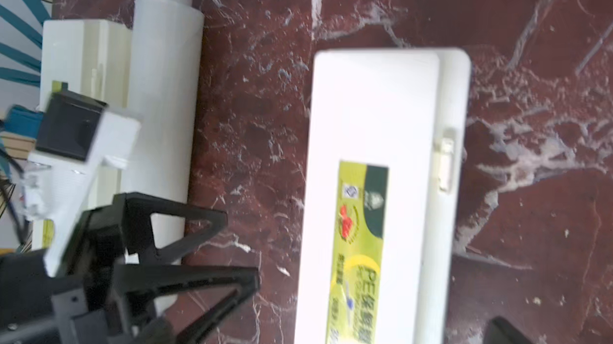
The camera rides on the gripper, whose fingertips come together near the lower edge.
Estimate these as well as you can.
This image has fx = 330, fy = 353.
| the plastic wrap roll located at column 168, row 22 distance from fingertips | 32.1 centimeters |
